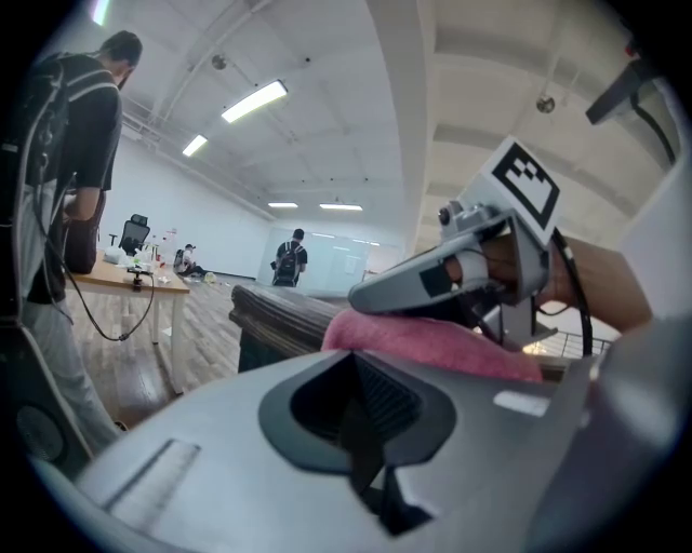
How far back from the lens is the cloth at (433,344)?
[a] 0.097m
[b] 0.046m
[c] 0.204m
[a]

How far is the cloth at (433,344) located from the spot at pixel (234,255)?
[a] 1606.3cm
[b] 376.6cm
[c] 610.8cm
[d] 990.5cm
[c]

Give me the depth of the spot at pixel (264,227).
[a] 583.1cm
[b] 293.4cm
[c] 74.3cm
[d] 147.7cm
[a]

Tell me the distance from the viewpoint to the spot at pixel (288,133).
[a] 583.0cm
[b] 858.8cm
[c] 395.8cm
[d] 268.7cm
[d]

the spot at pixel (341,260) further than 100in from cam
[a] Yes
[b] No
[a]

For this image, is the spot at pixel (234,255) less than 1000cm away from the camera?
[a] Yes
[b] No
[a]

